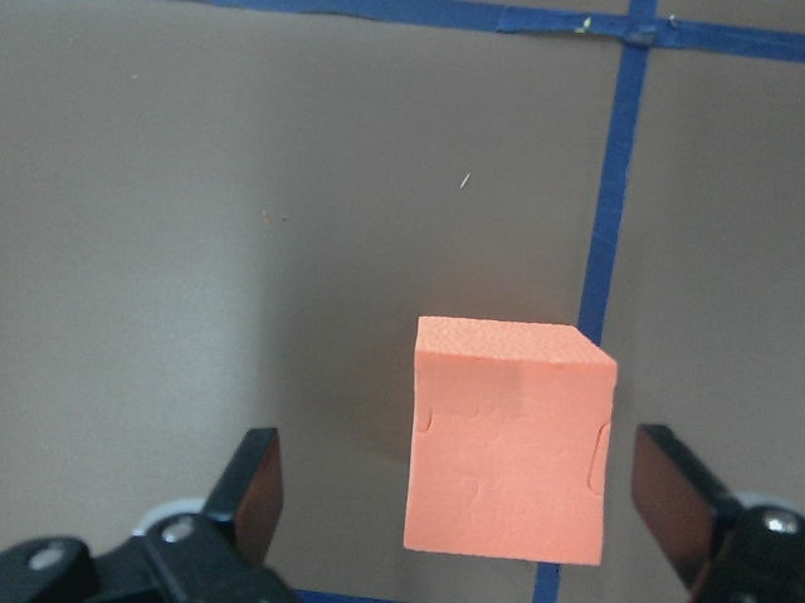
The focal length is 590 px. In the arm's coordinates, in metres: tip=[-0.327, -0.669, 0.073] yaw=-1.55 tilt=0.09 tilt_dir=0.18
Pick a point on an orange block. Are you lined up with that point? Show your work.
Orange block: at (512, 408)
Spot straight below the gripper: (453, 427)
Offset right in the image ≈ 0.017 m
Offset up in the image ≈ 0.006 m
Image right, in the arm's axes = (cos(yaw), sin(yaw)) = (cos(-1.55), sin(-1.55)) = (0.021, -1.000)
Image up, in the arm's axes = (-sin(yaw), cos(yaw)) = (1.000, 0.021)
Move = offset right × image right + offset up × image up = 0.017 × (0.021, -1.000) + 0.006 × (1.000, 0.021) = (0.006, -0.017) m
New position = tip + move = (-0.327, -0.669) + (0.006, -0.017) = (-0.321, -0.686) m
Length of the move = √(0.006² + (-0.017)²) = 0.018 m
Lined up (within 0.02 m)? 0.018 < 0.02, so yes
